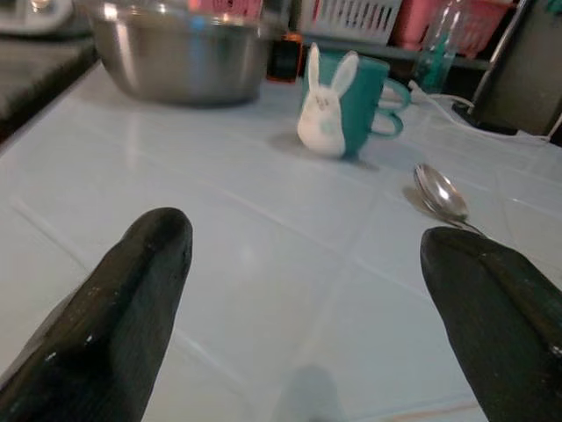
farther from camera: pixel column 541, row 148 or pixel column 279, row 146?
pixel column 541, row 148
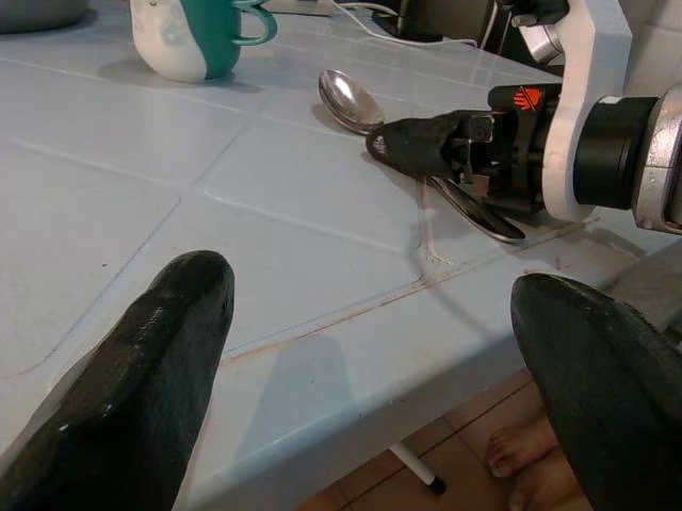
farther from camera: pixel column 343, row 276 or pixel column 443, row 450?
pixel column 443, row 450
